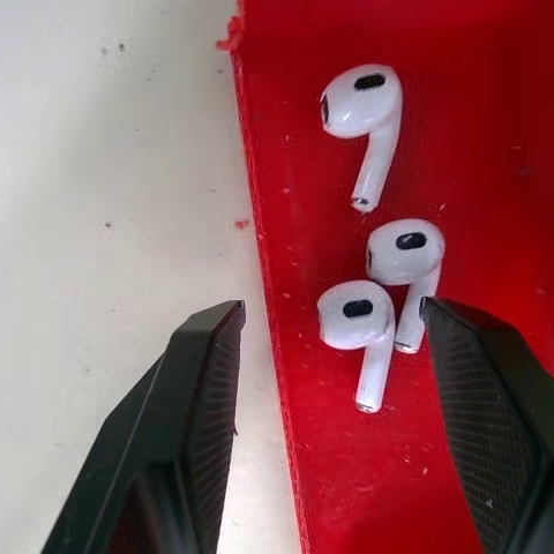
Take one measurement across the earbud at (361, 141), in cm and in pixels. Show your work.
True size ≈ 3.5 cm
Edge pixels: (361, 66), (361, 211)
Apparent size = 211 - 66 = 145 px
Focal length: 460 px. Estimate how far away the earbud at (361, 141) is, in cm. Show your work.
Distance = focal length × true size / apparent size = 460 × 3.5 / 145 = 11.1 cm
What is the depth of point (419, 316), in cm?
11.6
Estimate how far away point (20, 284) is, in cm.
12.5
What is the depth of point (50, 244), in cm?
12.4
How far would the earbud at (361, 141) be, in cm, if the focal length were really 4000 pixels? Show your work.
Distance = focal length × true size / apparent size = 4000 × 3.5 / 145 = 96.6 cm
